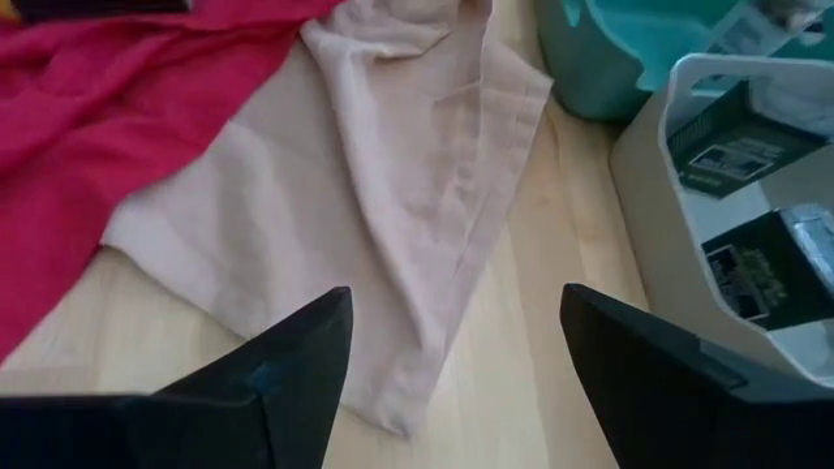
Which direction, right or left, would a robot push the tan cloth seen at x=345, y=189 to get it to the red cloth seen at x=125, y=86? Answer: Left.
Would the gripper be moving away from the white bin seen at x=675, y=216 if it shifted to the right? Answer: No.
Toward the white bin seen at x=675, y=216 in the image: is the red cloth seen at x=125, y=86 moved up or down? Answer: Down.
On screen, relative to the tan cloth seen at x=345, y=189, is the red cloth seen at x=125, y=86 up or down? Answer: Up.
